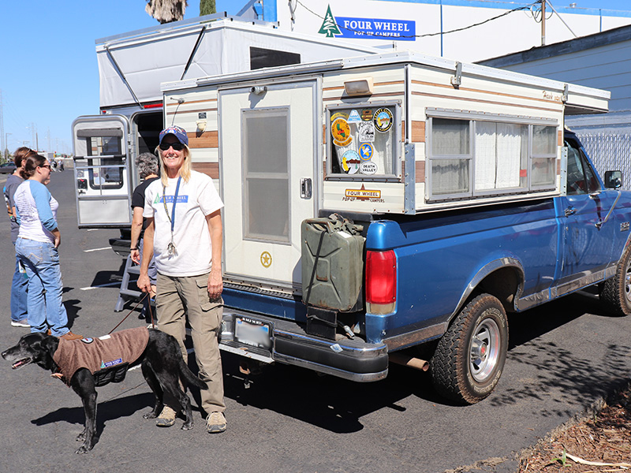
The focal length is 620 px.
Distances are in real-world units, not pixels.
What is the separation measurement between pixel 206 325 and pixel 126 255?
399 centimetres

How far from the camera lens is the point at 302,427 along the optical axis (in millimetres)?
4468

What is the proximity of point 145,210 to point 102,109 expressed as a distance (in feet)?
15.7

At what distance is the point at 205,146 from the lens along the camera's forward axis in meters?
5.25

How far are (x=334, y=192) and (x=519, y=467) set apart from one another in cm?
215

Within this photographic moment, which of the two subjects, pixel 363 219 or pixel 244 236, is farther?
pixel 244 236

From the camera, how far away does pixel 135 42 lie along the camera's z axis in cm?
795

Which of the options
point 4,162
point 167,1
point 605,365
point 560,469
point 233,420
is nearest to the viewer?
point 560,469

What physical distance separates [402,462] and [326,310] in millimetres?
1075

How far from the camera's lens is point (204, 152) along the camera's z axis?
526 centimetres

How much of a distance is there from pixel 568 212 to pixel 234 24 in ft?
13.3

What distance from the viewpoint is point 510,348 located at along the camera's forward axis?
20.5 feet

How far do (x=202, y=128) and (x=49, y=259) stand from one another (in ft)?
6.92

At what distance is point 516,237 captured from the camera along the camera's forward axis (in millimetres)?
5103

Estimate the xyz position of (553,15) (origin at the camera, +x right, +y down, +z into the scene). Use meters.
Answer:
(9.61, -8.94, 25.18)

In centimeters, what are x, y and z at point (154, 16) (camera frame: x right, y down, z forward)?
(-496, -681, 1917)

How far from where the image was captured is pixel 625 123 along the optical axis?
10.8 m

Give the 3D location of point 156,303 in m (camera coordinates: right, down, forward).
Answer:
(-1.14, 0.48, 4.44)

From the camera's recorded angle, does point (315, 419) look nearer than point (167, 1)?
Yes

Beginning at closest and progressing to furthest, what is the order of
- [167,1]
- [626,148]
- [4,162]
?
[626,148], [167,1], [4,162]

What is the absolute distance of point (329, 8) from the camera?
812 inches

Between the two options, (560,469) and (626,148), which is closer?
(560,469)

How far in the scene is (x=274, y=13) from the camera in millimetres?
19054
